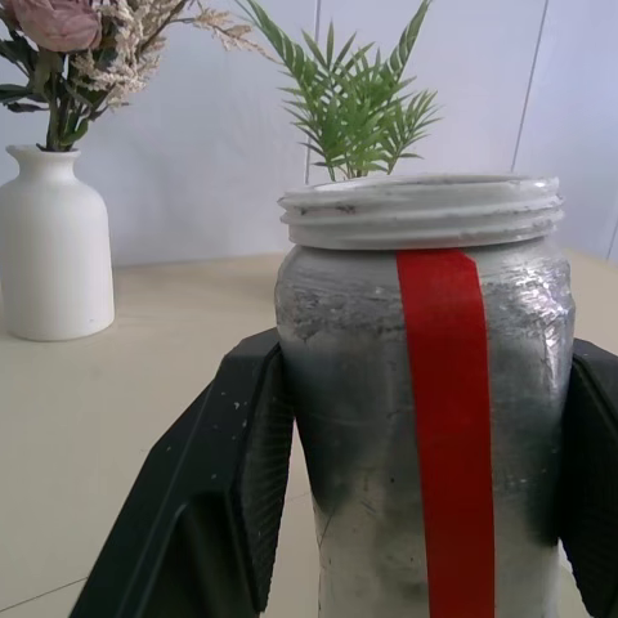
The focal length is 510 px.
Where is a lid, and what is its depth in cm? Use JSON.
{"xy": [448, 209], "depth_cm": 6.7}
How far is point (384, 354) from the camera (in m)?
0.066
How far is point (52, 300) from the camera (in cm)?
40.6
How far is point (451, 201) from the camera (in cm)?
6.7
